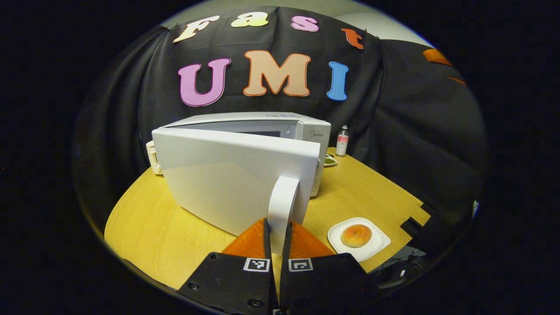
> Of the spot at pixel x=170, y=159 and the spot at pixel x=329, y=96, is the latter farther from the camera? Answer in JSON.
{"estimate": true}
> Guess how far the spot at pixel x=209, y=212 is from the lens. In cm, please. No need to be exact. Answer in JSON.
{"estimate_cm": 23}
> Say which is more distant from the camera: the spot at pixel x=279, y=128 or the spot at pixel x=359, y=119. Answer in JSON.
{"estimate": "spot at pixel x=359, y=119"}
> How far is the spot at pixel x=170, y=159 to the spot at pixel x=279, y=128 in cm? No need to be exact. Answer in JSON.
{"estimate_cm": 24}
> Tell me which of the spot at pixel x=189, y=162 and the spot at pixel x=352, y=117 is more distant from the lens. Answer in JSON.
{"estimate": "spot at pixel x=352, y=117"}
